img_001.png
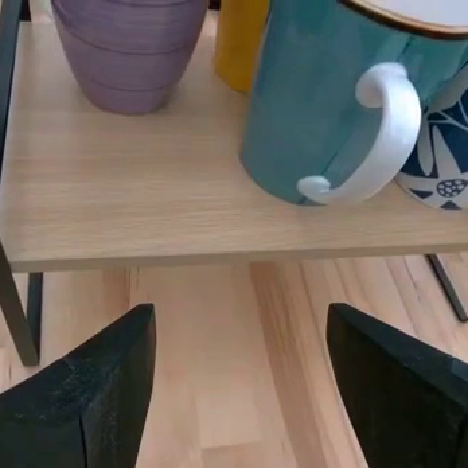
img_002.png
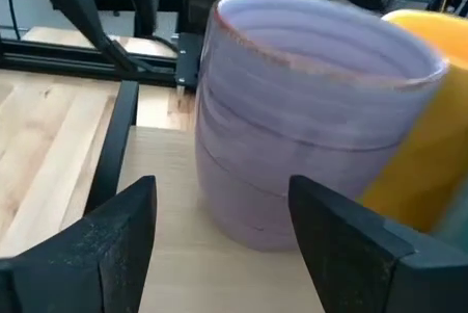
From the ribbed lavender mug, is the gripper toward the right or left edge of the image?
left
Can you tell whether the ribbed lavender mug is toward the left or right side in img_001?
left
